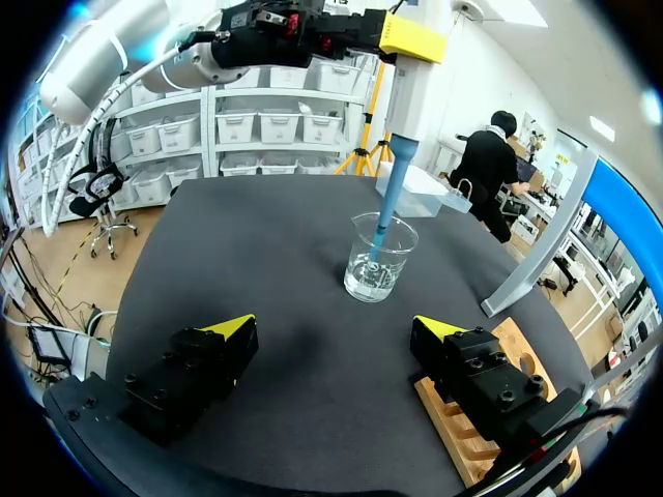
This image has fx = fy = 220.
Operator: If I'm looking through this camera, how far away is pixel column 262, row 269? A rough figure will do.
Robot: About 0.25 m.
Operator: Where along the depth axis is pixel column 362, row 85, counting from the camera? A rough figure will do.
Robot: Looks like 1.51 m.
Operator: Work out how far pixel column 476, row 175 is from the camera's viewpoint. A rough figure will do.
Robot: Roughly 1.15 m.
Operator: If I drew a straight line from pixel column 476, row 175 to pixel column 306, row 395, how long would it be? A rough figure will do.
Robot: roughly 1.47 m
Operator: Pick the nearer of pixel column 262, row 218 and pixel column 368, row 380.
Robot: pixel column 368, row 380
Operator: Distance of pixel column 306, row 395 from the lens? A rough figure will do.
Robot: 0.15 m, roughly.
Operator: From this vantage point, how far off is pixel column 447, row 222? A rough figure will do.
Robot: Pixel column 447, row 222 sits about 0.42 m away.
Operator: How distant is pixel column 368, row 380 from pixel column 447, row 222? A rough figure will do.
Robot: It comes to 0.37 m.
